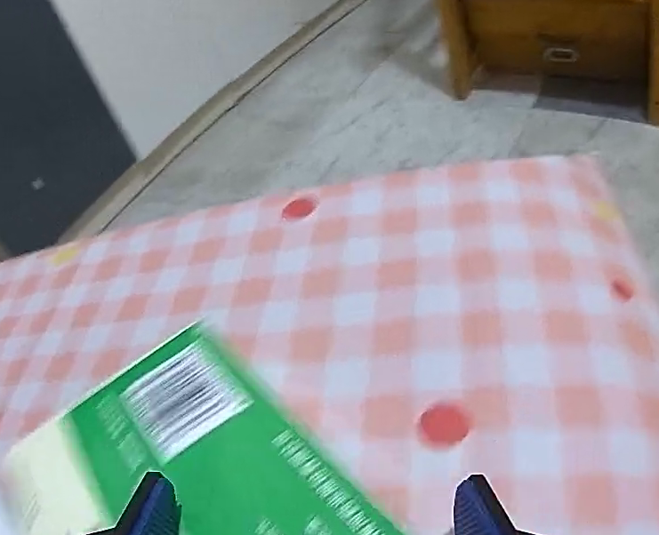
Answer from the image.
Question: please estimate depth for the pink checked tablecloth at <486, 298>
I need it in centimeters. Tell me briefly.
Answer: I'd estimate 18.1 cm.

